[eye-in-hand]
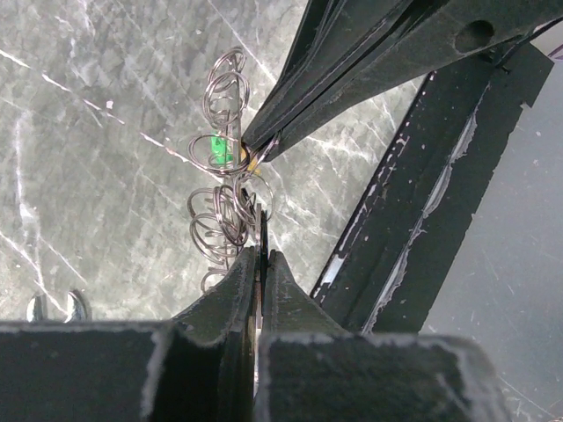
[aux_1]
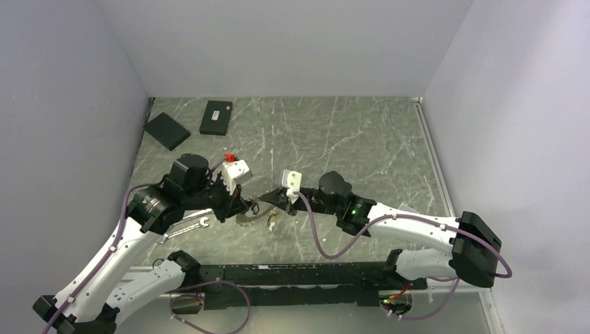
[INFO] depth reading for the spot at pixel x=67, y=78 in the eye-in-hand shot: 34.5 cm
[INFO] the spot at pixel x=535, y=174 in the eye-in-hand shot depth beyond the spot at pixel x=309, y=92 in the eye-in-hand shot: 30.2 cm
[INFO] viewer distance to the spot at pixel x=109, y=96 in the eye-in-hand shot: 35.1 cm
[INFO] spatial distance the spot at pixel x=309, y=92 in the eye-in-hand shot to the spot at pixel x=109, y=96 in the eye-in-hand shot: 29.0 cm
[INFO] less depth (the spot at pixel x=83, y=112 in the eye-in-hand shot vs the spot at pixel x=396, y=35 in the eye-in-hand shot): the spot at pixel x=396, y=35 in the eye-in-hand shot
